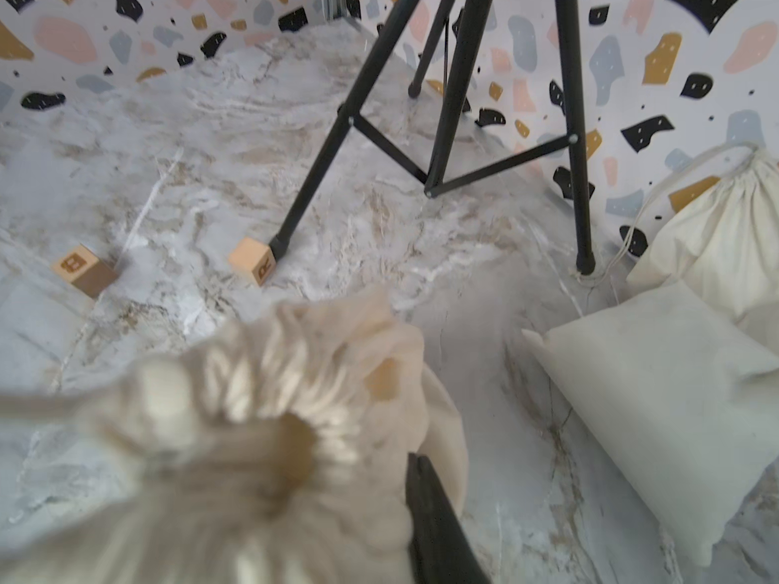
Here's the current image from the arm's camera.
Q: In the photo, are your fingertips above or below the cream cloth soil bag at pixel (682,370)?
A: below
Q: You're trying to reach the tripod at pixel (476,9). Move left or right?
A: right
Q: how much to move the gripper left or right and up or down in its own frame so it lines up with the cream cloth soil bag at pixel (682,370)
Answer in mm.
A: right: 199 mm and down: 65 mm
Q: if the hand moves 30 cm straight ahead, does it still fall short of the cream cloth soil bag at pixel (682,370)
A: nope
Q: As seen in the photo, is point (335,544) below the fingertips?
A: yep
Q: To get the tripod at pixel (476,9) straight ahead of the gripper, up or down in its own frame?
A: up
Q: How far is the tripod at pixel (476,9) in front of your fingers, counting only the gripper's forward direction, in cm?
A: 22.9 cm
